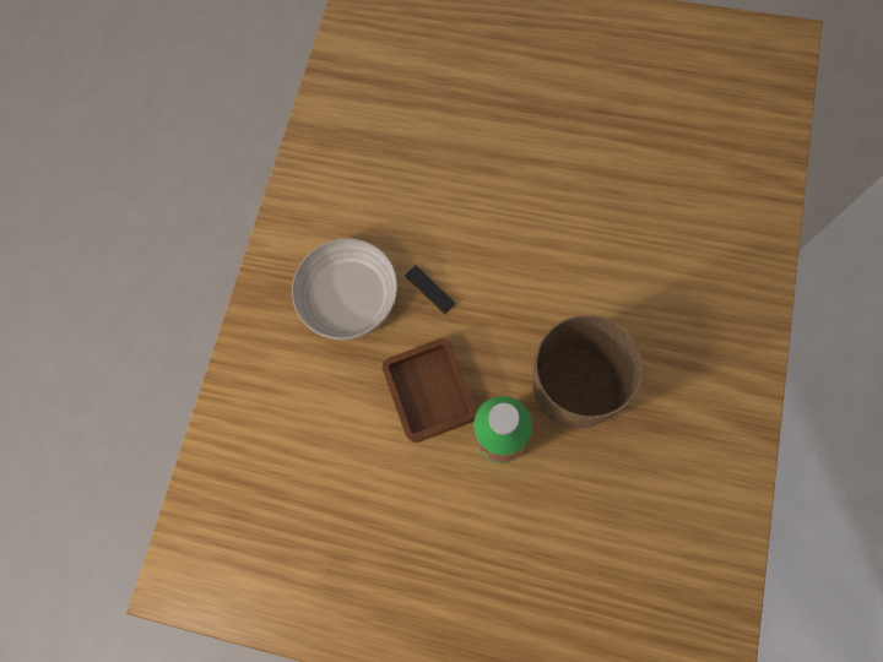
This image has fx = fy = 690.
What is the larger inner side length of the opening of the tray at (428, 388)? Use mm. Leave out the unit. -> 90
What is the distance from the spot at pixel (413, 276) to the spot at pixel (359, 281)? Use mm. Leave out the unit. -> 70
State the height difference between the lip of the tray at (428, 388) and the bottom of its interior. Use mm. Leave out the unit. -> 17
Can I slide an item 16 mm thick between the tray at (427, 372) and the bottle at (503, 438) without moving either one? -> no
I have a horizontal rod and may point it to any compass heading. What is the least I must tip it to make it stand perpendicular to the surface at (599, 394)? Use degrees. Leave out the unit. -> 90
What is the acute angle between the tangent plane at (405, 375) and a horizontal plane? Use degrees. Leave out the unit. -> 0
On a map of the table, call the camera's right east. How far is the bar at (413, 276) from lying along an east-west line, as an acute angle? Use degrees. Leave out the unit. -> 46
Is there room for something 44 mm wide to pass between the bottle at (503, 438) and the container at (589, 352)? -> no
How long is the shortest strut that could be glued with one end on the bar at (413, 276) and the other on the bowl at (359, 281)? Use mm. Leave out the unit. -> 18
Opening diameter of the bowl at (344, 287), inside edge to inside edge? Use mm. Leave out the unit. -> 129
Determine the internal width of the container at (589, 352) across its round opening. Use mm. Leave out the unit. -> 108
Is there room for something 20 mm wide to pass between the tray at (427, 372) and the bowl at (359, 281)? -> yes
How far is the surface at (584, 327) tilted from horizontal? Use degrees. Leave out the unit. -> 89
